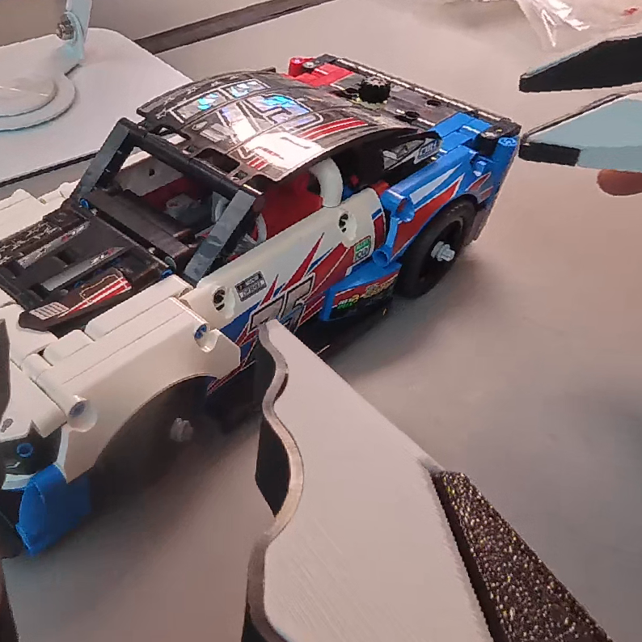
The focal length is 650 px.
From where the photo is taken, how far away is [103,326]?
0.627 ft

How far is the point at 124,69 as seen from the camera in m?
0.442

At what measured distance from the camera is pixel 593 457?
258 mm

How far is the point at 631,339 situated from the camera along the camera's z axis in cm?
31.1

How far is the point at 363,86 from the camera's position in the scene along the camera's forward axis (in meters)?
0.310

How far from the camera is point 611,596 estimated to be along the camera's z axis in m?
0.217
